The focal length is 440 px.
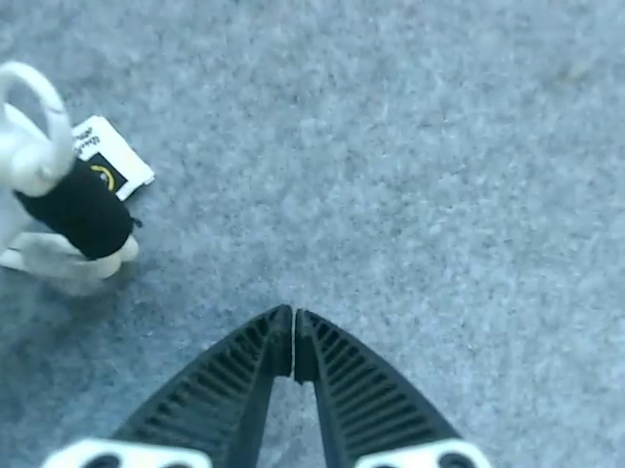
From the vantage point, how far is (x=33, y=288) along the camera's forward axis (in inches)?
5.81

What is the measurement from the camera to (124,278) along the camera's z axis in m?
0.150
